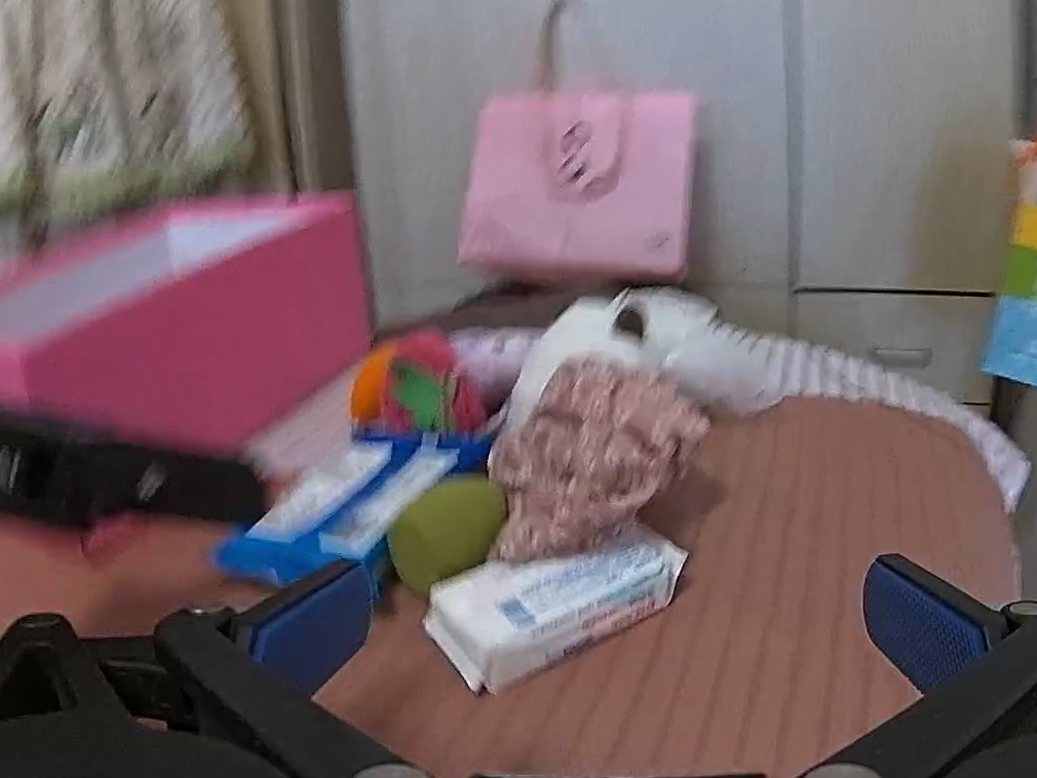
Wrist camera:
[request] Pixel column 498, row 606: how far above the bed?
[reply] approx. 0.8 inches
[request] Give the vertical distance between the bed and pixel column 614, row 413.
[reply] approx. 2.1 inches
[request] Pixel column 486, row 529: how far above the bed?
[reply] approx. 1.0 inches
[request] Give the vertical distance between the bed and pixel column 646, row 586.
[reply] approx. 0.6 inches
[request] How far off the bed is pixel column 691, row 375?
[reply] approx. 1.6 inches
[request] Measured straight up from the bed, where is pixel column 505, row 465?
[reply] approx. 1.3 inches
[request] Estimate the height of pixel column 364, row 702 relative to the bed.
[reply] approx. 0.0 inches
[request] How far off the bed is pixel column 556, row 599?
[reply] approx. 0.9 inches
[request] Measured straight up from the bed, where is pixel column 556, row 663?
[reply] approx. 0.0 inches
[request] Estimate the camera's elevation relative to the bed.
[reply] approx. 7.4 inches
